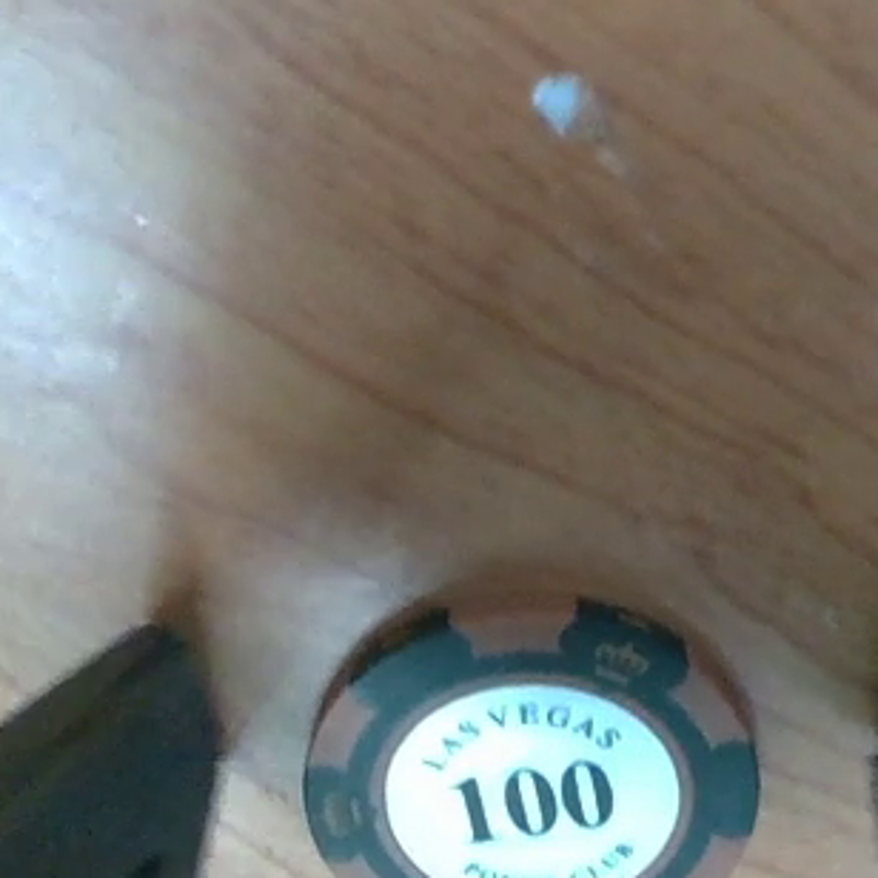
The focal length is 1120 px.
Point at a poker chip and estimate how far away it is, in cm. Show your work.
Location: (537, 779)
Edge pixels: (306, 778), (756, 778)
Size in pixels = 756 - 306 = 450 px
Actual size: about 3.9 cm
Depth = focal length * actual size / size in pixels = 1120 * 3.9 / 450 = 9.7 cm
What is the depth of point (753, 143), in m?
0.08
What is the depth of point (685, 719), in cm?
9.4
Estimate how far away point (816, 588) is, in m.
0.09
